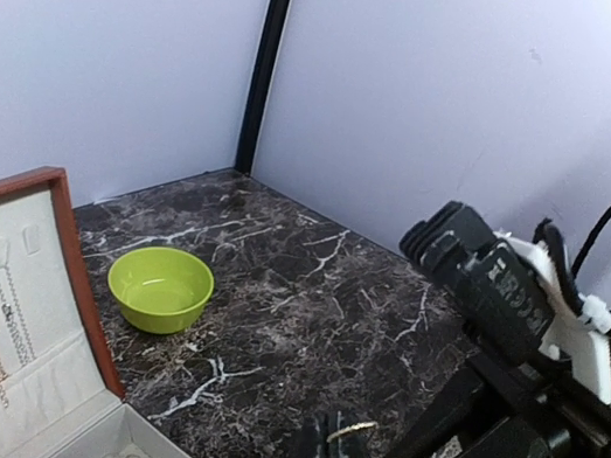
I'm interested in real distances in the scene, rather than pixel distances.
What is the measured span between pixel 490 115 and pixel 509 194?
136 mm

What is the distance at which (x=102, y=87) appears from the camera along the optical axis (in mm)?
538

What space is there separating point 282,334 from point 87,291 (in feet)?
0.848

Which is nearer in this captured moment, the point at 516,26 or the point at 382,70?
the point at 516,26

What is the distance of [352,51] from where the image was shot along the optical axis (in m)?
0.699

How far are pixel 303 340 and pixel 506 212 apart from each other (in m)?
0.411

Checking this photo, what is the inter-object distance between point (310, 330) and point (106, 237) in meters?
0.308

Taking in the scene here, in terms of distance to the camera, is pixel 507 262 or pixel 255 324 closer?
pixel 507 262

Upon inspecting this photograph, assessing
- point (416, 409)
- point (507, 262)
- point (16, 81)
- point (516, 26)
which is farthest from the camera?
point (516, 26)

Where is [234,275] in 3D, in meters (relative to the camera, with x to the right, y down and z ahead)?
(-0.094, 0.061, 0.524)

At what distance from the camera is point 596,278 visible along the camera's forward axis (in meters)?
0.548

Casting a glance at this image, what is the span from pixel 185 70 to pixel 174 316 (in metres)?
0.476

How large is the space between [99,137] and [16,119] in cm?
15.1

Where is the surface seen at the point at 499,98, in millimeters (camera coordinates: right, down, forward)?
(312, -210, 572)

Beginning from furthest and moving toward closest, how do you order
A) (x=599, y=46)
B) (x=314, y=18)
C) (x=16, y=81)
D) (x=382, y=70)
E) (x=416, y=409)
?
1. (x=314, y=18)
2. (x=382, y=70)
3. (x=599, y=46)
4. (x=16, y=81)
5. (x=416, y=409)

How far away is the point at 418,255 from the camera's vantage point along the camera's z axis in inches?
4.50

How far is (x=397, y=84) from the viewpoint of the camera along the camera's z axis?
2.188 ft

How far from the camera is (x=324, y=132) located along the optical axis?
78.4cm

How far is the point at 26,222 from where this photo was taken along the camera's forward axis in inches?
7.73

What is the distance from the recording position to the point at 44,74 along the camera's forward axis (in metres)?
0.448

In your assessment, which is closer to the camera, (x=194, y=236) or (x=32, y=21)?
(x=32, y=21)

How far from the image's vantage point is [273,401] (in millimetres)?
362

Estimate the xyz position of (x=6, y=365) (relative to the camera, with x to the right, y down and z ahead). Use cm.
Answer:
(-18.5, 8.5, 19.1)
